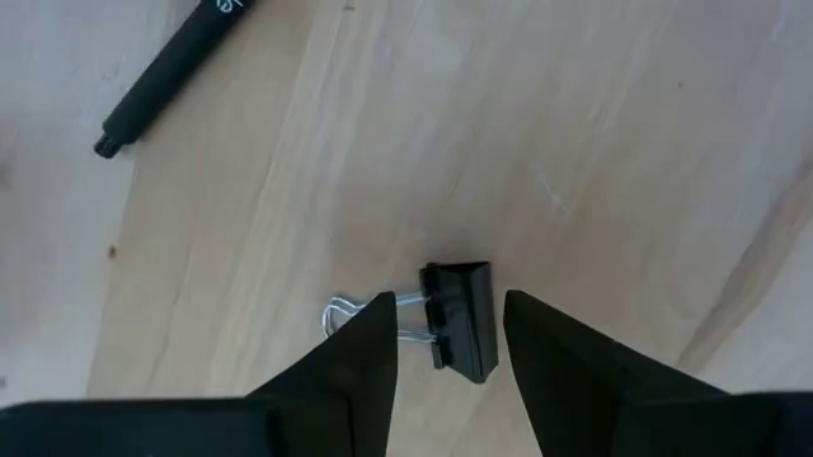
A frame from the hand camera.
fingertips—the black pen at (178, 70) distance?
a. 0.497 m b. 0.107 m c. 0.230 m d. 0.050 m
b.
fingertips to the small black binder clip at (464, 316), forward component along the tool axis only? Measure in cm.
0.6 cm
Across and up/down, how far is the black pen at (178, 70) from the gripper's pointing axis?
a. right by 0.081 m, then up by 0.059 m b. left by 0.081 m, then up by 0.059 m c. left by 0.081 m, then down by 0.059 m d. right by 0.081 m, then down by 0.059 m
b.
